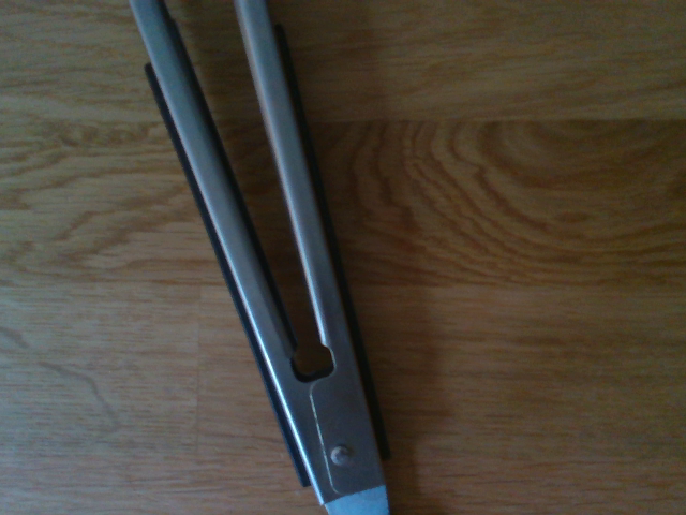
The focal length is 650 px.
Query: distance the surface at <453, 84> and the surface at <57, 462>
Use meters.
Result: Roughly 0.158 m.
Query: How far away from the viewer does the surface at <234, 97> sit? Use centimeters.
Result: The depth is 18.9 cm.
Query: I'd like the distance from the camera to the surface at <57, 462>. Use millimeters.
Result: Close to 191 mm.
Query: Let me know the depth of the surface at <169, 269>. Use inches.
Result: Estimated at 7.5 in.
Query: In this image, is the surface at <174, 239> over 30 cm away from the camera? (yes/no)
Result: No.
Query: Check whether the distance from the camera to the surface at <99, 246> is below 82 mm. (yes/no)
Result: No.
